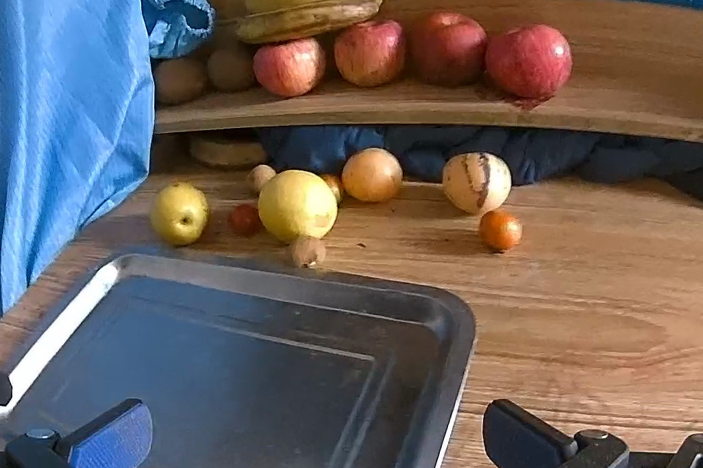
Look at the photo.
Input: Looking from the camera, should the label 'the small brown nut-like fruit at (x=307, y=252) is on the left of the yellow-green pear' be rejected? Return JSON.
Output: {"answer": "yes"}
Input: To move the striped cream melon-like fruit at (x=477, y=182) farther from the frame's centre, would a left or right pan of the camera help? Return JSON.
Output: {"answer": "left"}
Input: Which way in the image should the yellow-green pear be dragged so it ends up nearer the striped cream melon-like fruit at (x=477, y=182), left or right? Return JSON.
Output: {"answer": "right"}
